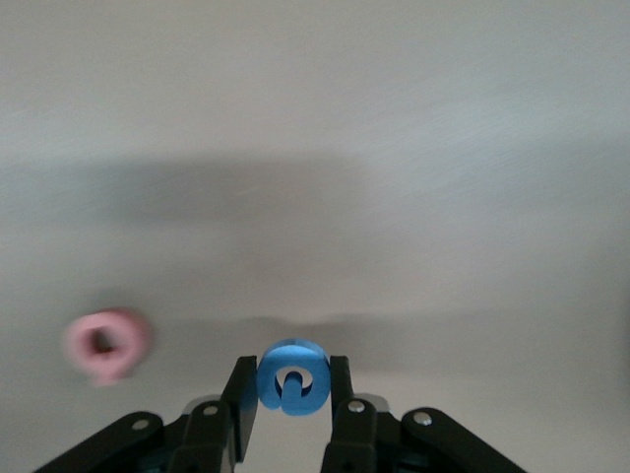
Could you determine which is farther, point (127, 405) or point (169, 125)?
point (127, 405)

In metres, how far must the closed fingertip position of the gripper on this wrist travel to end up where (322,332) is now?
0.03

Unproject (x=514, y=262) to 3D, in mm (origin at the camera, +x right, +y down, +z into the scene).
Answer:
(97, 12, 186)

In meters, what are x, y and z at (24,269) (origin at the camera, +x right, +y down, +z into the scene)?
(-0.145, 0.016, 0.187)

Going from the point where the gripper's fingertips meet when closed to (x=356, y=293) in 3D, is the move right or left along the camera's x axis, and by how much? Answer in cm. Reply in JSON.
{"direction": "right", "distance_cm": 3.0}

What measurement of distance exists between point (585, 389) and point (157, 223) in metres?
0.23

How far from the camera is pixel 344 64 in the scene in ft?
0.56

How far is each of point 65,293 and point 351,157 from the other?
0.16 m

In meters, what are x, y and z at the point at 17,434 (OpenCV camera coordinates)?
(-0.160, 0.105, 0.202)

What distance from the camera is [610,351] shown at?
0.19 m

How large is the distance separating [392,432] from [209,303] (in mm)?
112

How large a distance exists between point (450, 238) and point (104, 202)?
0.17 meters

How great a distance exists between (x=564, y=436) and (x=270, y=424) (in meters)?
0.16

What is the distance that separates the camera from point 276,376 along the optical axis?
0.16 metres

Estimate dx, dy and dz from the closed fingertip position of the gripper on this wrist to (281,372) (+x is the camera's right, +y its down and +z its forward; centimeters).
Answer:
(-0.7, 0.7, 2.5)

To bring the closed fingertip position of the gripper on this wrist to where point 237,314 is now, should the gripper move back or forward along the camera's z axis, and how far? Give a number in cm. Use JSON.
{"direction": "forward", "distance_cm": 2.7}

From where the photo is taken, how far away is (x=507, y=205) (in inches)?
7.14

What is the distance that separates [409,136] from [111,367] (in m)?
0.18

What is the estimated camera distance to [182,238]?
184 millimetres

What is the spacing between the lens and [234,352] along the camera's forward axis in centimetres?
19.4

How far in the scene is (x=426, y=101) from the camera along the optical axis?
0.17 metres

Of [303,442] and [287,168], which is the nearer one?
[287,168]

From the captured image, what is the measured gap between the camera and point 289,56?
0.17 meters

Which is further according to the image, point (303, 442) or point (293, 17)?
point (303, 442)

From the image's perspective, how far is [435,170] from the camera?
7.04 inches
